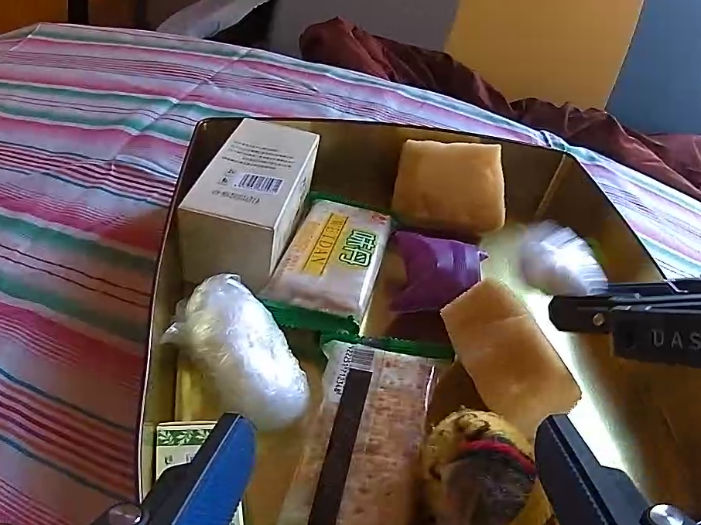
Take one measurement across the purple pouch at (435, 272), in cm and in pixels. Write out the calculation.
Actual size ≈ 4.0 cm
Opposite edges: (405, 272), (480, 274)
Apparent size = √((480 − 405)² + (274 − 272)²) = 75 px
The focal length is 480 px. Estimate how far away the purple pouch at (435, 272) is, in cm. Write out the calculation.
Distance = focal length × actual size / apparent size = 480 × 4.0 / 75 = 25.6 cm
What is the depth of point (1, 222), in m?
0.23
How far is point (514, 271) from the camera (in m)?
0.30
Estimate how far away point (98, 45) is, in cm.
42.4
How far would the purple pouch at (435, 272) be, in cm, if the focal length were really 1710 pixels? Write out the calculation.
Distance = focal length × actual size / apparent size = 1710 × 4.0 / 75 = 91.2 cm
